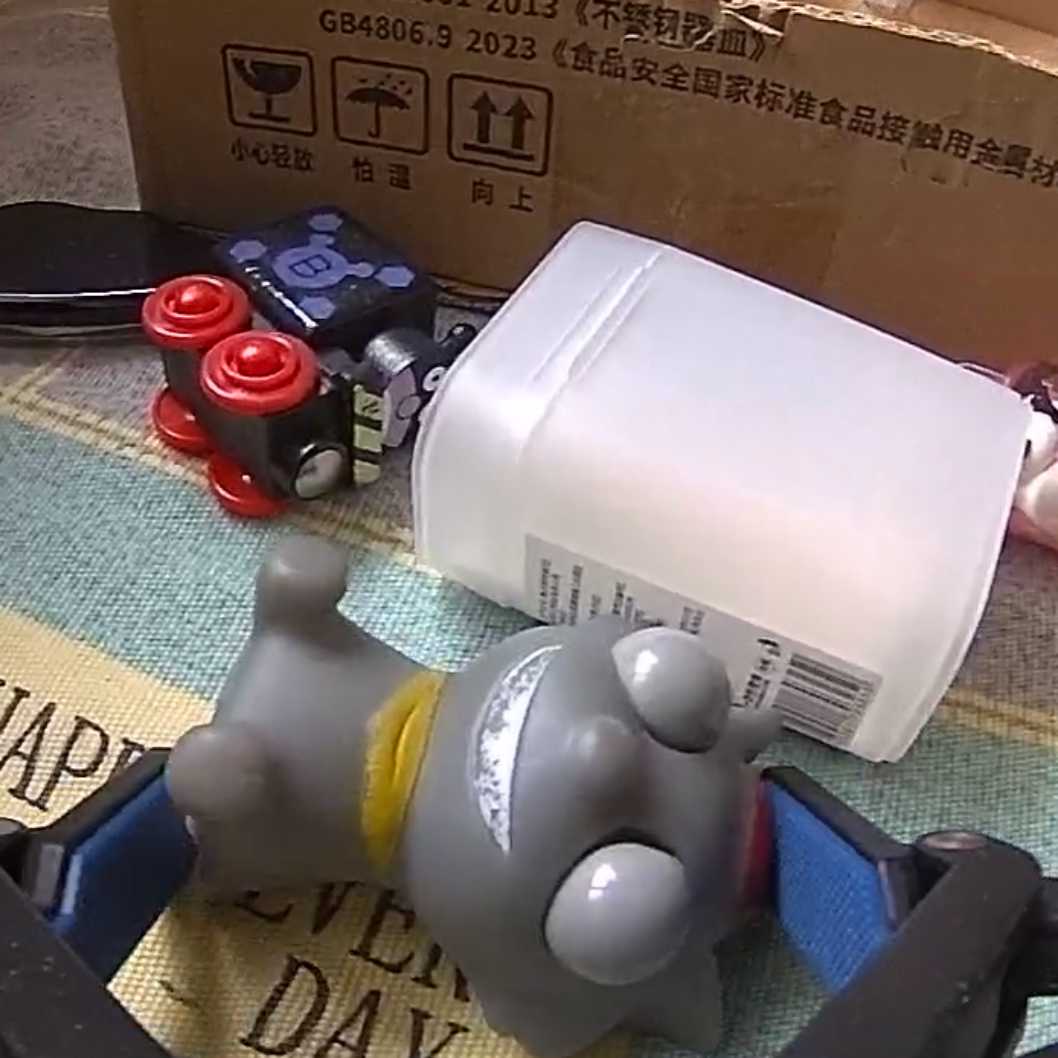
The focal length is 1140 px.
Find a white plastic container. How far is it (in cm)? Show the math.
Location: (660, 435)
Opposite edges: (452, 364), (986, 593)
Size in pixels = sqrt((986 - 452)^2 + (593 - 364)^2) = 581 px
Actual size ≈ 8.2 cm
Distance from the camera = focal length * actual size / size in pixels = 1140 * 8.2 / 581 = 16.1 cm
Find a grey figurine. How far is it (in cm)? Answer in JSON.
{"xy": [567, 813], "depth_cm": 10.9}
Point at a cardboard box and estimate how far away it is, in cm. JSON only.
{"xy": [346, 14], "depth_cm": 19.8}
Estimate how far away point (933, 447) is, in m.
0.16
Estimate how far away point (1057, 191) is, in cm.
17.5
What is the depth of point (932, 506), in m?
0.15
